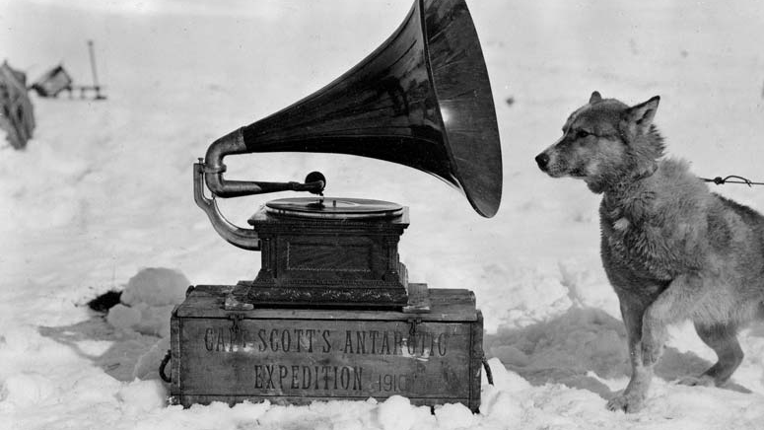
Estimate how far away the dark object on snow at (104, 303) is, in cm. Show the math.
Opposite edges: (92, 311), (122, 290)
Real span ≈ 22.6 cm
Apparent span = √((122 - 92)² + (311 - 290)²) = 37 px
Focal length ≈ 980 px
Distance from the camera = focal length × real span / apparent span = 980 × 22.6 / 37 = 598.6 cm
